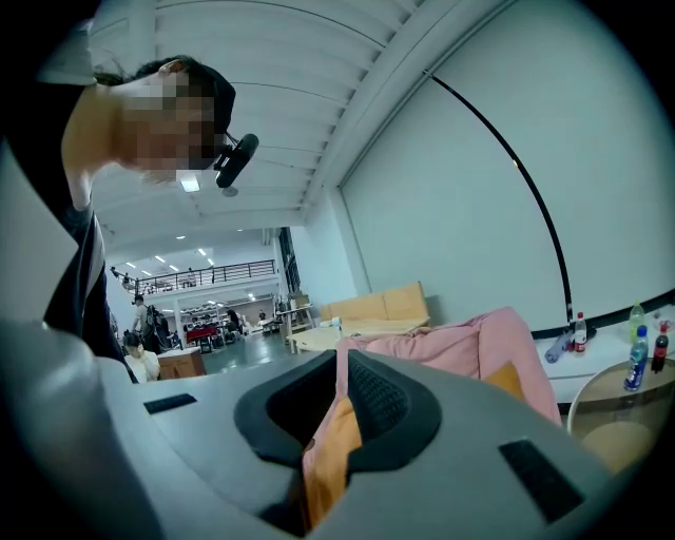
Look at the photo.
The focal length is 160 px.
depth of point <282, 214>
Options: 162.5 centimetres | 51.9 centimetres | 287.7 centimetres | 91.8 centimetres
287.7 centimetres
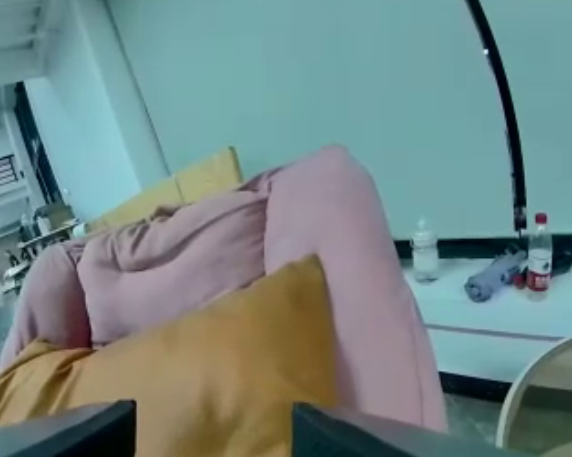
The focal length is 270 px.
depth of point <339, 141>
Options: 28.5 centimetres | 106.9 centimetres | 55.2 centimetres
106.9 centimetres
